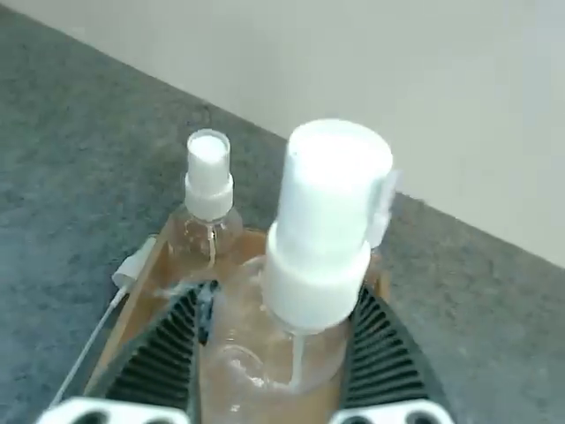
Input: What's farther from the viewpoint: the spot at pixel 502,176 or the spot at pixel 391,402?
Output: the spot at pixel 502,176
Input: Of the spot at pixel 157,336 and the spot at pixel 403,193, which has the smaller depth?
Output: the spot at pixel 157,336
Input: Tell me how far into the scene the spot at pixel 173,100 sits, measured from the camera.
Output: around 402 millimetres
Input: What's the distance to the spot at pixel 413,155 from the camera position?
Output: around 357 millimetres
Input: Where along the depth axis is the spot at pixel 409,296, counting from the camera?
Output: around 314 millimetres
